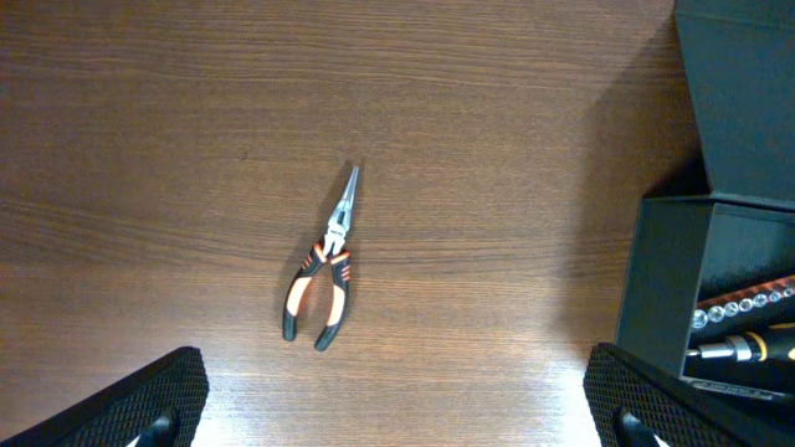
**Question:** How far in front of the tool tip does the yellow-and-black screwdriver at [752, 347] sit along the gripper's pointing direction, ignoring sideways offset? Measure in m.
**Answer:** 0.195 metres

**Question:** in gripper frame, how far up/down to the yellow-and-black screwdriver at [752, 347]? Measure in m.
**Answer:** down: 0.177 metres

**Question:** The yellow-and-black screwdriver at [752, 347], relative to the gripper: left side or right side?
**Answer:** right

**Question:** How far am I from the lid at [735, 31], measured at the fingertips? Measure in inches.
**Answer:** 17.3 inches

